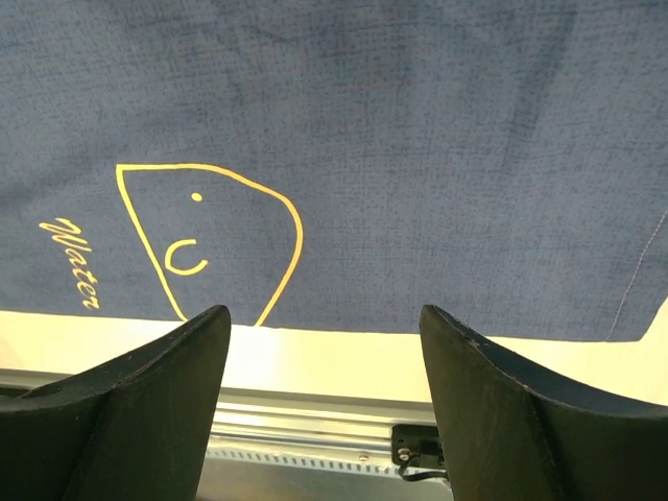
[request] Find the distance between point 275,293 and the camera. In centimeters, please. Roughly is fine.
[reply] 29 centimeters
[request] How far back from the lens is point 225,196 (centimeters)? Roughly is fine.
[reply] 25 centimeters
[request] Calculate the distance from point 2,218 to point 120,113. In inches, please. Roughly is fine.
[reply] 6 inches
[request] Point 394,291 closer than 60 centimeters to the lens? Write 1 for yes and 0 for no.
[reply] 1
